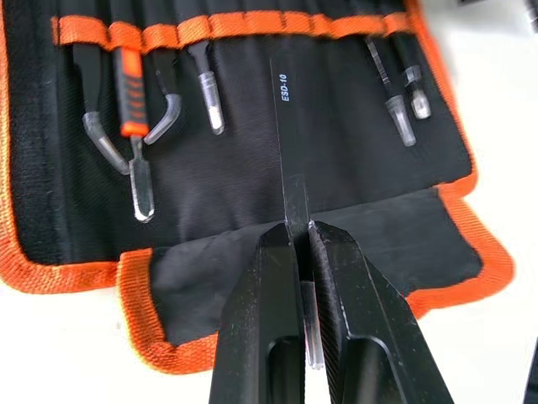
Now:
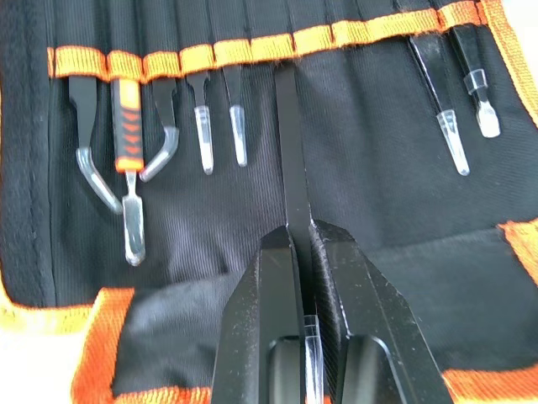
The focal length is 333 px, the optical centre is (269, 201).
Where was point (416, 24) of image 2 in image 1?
[370, 26]
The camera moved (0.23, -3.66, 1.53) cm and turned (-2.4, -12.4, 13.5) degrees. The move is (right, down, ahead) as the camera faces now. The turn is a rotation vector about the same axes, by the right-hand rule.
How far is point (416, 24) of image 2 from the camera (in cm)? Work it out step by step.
Same point in image 1: (370, 26)
Lens distortion: small
Corrected for the turn = (370, 26) rotated by (2.4, 12.4, -13.5) degrees = (406, -38)
Disparity in y = -38 - 24 = -62 px
Pixels from centre = -38 - 201 = -239 px
Depth = (focal length * move down - pixels from centre * move ahead) / disparity = (333 * (-3.66) - (-239) * 1.53) / (-62) = (-1218.78 - (-365.67)) / (-62) = -853.11 / (-62) = 13.8 cm
